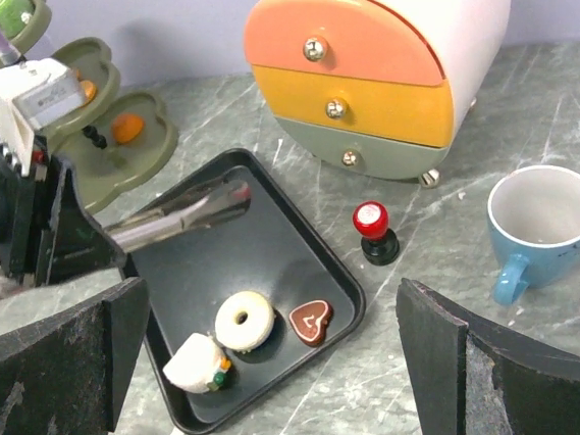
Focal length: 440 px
Question: Would a gripper moving from the white doughnut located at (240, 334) to the blue cup need to go rightward in the frame?
Answer: Yes.

Question: If crop_x is updated from the blue cup's center x to the white doughnut's center x, does the crop move toward the left or right?
Answer: Left.

